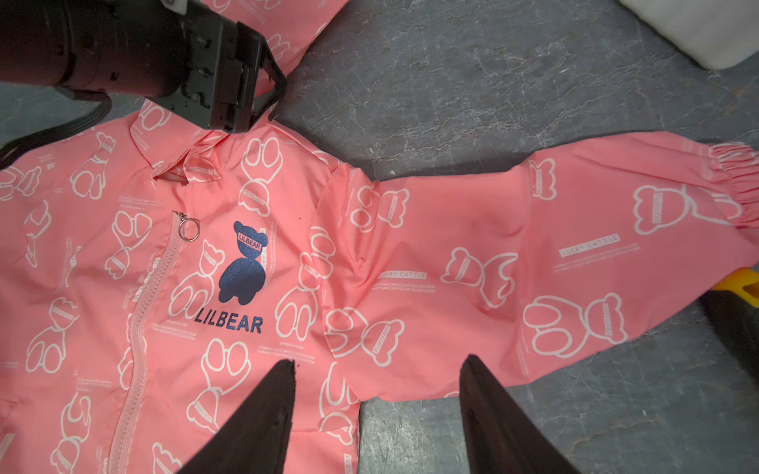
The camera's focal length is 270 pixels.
- How much lateral travel brings the tool tip in line with the navy LILBEAR logo at pixel [242, 271]?
- left by 11.8 centimetres
- Report the distance the navy LILBEAR logo at pixel [242, 271] lies ahead of the fingertips along the gripper's heading.
- 13.3 centimetres
